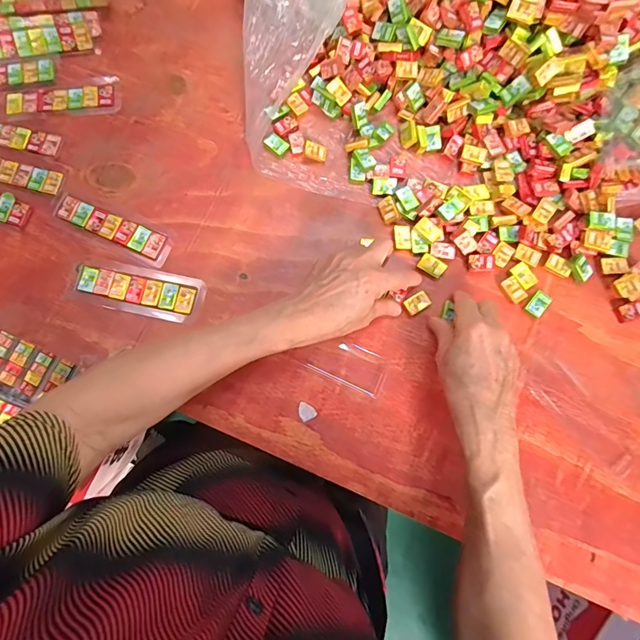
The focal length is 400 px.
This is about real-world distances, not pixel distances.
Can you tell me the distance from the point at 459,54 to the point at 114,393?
454 millimetres

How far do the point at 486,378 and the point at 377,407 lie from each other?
0.350 feet

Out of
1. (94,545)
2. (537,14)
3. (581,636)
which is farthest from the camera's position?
(581,636)

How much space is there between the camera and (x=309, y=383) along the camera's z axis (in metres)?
0.402

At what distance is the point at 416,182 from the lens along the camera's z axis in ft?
1.413

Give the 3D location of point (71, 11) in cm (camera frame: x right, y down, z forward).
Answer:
(-28.4, -35.1, 41.6)

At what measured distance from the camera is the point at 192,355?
32.0cm

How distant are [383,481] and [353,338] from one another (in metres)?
0.136

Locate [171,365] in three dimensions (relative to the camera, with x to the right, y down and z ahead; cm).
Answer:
(-11.9, 3.5, 31.6)

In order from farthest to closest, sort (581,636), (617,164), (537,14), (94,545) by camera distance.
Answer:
1. (581,636)
2. (617,164)
3. (537,14)
4. (94,545)

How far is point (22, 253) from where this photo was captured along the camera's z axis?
40.0 centimetres

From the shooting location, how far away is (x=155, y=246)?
403 millimetres

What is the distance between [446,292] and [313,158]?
199 mm

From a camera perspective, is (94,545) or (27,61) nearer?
(94,545)

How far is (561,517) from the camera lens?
0.401 metres

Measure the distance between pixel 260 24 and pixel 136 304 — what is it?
31.7 cm

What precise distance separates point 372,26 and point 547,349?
1.261 feet

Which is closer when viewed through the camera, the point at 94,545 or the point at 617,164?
the point at 94,545

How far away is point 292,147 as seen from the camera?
1.400ft

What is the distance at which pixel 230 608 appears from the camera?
26.7 cm

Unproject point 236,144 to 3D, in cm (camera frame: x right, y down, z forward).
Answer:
(-9.4, -19.6, 43.0)

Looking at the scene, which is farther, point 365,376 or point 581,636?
point 581,636

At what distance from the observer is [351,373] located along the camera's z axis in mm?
406
